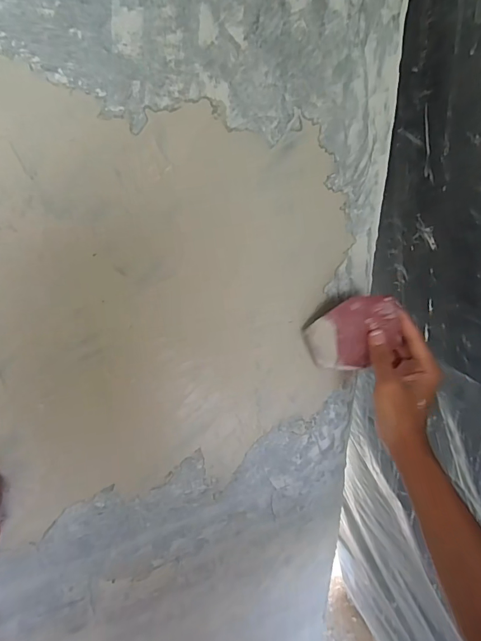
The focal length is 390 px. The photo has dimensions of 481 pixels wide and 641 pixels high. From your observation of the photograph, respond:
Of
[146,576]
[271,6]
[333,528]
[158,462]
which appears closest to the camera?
[271,6]

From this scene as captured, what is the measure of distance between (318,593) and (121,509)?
18.40 inches

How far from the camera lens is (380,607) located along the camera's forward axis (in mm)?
1131

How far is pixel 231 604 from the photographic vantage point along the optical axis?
57.7cm

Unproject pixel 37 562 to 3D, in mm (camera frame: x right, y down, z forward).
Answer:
(-205, 245, 395)

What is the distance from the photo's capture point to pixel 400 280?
0.51 meters

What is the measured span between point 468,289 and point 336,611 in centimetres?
150.2

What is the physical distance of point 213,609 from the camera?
1.849 feet

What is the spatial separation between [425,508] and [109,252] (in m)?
0.39

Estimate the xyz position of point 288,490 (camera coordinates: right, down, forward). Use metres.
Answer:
(0.066, 0.231, 0.530)

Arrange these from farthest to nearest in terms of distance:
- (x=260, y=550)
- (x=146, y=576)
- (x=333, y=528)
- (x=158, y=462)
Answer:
1. (x=333, y=528)
2. (x=260, y=550)
3. (x=146, y=576)
4. (x=158, y=462)

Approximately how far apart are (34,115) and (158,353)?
207mm

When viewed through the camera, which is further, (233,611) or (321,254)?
(233,611)

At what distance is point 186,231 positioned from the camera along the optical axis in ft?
1.09

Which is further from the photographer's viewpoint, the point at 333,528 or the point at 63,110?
the point at 333,528

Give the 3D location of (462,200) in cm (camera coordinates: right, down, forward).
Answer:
(22.5, -12.2, 39.6)

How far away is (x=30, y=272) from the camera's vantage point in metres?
0.29

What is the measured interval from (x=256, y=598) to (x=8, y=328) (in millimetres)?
547

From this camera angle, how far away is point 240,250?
0.36m

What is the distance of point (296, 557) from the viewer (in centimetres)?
61.1

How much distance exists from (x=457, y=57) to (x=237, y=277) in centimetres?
27.0

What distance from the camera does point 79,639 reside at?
1.505 ft

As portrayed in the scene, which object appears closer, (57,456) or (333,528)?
(57,456)
